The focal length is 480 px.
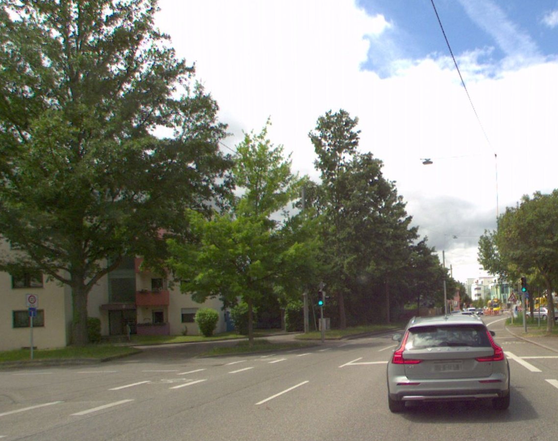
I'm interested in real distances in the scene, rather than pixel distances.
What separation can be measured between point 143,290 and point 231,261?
20.6m

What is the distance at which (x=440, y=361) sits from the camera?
6068 millimetres

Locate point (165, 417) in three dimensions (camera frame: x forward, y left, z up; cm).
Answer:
(851, 186, -333)

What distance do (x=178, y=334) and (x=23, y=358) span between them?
55.1ft

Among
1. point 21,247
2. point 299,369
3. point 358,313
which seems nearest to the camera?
point 299,369

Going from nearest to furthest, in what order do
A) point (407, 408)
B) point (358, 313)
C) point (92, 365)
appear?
1. point (407, 408)
2. point (92, 365)
3. point (358, 313)

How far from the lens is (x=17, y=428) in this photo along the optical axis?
8897 millimetres

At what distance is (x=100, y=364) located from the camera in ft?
74.4

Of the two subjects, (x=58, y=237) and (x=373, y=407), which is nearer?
(x=373, y=407)

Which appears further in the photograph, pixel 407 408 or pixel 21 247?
pixel 21 247

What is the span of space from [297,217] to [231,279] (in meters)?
4.96

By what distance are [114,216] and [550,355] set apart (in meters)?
20.9

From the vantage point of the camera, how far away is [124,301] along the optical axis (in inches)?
1736

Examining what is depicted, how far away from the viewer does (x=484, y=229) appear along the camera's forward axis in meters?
38.0

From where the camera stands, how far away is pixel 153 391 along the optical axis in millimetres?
12258

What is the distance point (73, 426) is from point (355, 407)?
15.2 ft

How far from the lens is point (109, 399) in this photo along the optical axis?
1144 centimetres

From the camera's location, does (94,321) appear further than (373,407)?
Yes

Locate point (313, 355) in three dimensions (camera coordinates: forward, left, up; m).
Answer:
(20.12, -1.48, -5.63)

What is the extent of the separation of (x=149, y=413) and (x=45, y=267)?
24701 millimetres

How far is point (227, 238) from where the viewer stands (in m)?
25.8

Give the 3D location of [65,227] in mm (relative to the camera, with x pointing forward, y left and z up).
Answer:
(28000, 10069, -624)

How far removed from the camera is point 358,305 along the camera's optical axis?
5278 centimetres
